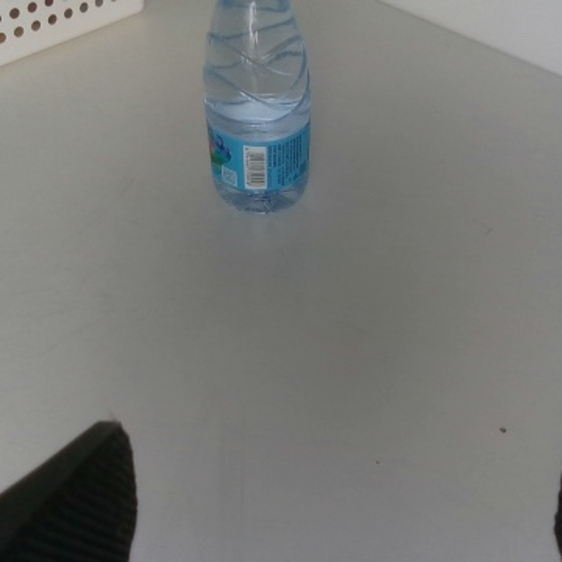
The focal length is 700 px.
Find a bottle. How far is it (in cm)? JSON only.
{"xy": [256, 75], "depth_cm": 40.0}
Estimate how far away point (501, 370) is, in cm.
38.5
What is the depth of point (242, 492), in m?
0.33
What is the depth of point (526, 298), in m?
0.42
